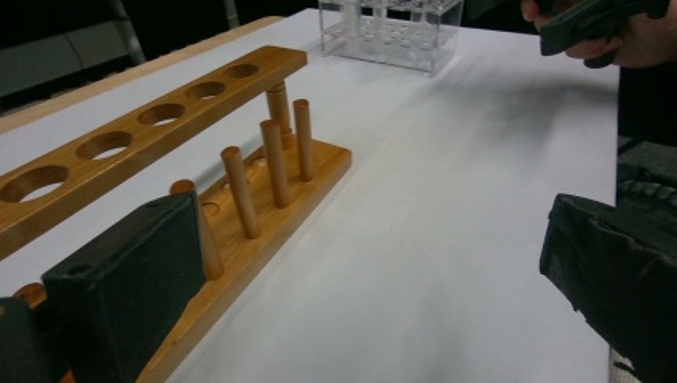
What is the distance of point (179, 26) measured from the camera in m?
2.177

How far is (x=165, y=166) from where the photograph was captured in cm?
28.3

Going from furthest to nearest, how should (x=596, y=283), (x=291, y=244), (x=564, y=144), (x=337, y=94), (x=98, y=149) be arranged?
(x=337, y=94) → (x=564, y=144) → (x=291, y=244) → (x=98, y=149) → (x=596, y=283)

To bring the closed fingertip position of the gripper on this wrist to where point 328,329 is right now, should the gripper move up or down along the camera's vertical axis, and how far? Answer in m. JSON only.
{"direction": "down", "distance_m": 0.061}

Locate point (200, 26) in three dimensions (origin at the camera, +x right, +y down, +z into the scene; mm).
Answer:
(-923, -1108, 2302)

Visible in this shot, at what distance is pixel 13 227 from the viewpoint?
4.51 inches

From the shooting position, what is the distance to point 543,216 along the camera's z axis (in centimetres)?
22.5

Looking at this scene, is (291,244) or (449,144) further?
(449,144)

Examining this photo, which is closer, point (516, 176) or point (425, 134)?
point (516, 176)

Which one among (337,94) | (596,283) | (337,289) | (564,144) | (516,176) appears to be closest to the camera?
(596,283)

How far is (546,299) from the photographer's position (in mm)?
180

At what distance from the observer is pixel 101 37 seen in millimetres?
1543

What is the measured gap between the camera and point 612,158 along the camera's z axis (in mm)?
268

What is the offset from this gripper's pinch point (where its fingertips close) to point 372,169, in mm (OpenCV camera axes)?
(17, -25, 157)

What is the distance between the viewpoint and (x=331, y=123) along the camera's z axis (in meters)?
0.328

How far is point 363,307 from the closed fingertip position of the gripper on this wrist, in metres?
0.086

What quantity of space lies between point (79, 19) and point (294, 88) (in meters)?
1.628

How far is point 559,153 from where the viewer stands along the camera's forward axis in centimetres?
27.6

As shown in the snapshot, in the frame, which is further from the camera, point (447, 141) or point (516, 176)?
point (447, 141)

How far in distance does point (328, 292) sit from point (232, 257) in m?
0.056

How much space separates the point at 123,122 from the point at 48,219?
0.061m

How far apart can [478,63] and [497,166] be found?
0.217m

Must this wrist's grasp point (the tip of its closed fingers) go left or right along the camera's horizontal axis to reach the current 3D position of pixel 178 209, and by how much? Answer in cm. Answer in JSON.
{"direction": "left", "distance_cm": 4.5}

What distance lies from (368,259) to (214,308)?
8.7 centimetres

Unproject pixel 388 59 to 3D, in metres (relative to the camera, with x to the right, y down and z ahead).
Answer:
(0.062, -0.164, 0.430)

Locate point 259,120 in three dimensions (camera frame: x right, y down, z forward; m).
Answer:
(-0.077, -0.069, 0.336)

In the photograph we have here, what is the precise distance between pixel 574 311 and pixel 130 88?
46.6cm
